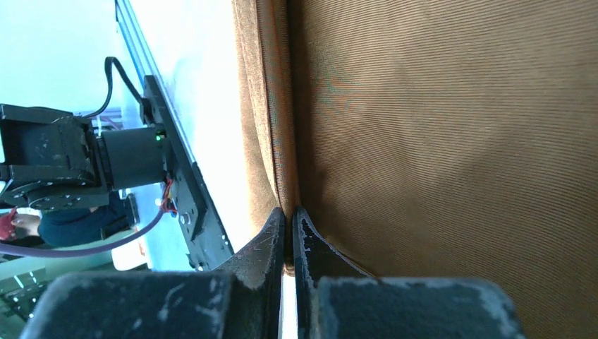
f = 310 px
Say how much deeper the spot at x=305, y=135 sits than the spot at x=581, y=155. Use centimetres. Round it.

about 8 cm

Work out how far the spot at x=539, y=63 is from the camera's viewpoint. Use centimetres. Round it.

about 7 cm

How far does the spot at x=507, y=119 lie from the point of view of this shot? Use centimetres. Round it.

about 7 cm

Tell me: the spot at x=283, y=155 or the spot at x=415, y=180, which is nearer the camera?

the spot at x=415, y=180

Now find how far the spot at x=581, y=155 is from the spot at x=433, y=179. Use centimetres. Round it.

about 4 cm

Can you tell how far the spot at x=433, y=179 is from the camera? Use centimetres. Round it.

about 9 cm

